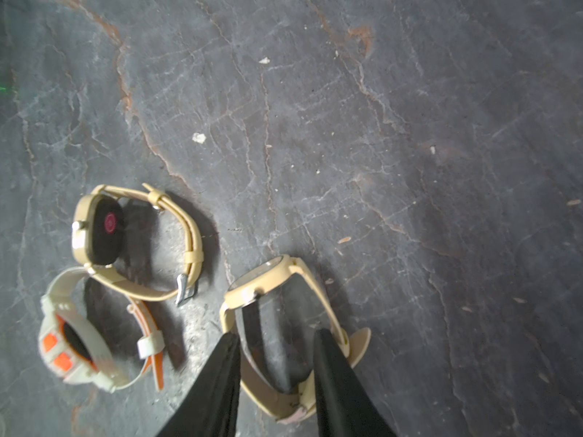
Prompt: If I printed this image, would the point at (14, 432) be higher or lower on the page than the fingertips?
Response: In the image, the point at (14, 432) appears lower than the fingertips.

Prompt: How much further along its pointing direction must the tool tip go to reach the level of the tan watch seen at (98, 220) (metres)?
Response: Roughly 0.04 m.

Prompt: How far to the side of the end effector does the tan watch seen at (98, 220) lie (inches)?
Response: Maybe 3 in left.

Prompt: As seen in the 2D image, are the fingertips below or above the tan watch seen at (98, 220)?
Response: The fingertips appear below the tan watch seen at (98, 220) in the 2D image.

